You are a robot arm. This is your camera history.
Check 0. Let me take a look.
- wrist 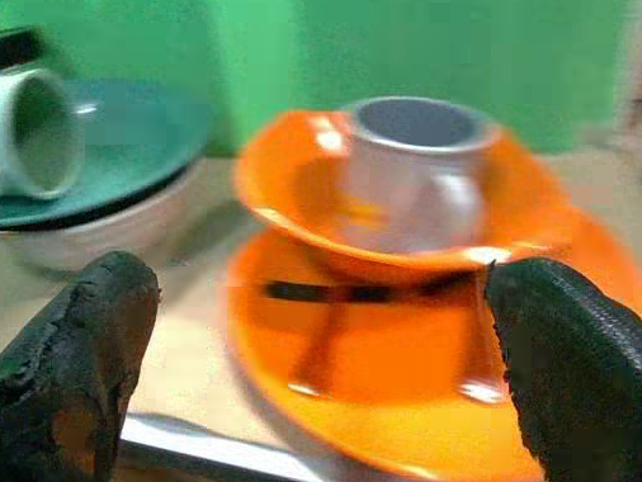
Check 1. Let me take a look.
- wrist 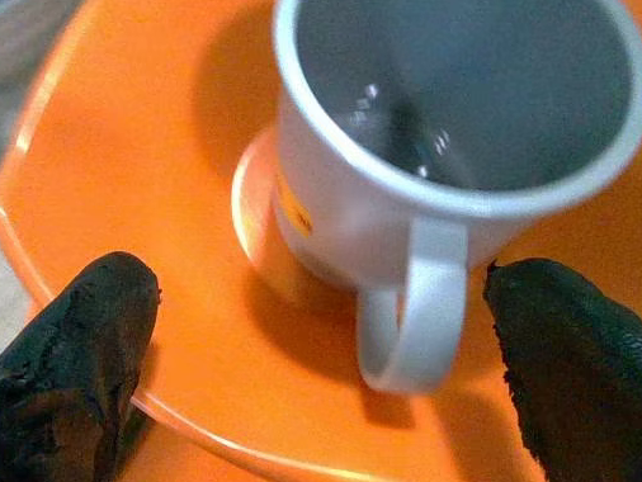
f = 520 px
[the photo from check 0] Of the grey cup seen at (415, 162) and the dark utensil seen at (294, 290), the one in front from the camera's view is the grey cup.
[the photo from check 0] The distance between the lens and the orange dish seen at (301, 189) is 312 millimeters.
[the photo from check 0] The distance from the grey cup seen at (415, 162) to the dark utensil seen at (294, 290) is 95 millimeters.
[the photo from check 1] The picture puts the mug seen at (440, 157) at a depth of 177 millimeters.
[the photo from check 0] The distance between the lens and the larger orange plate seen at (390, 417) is 210 millimeters.
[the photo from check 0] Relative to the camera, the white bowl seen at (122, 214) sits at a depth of 289 millimeters.
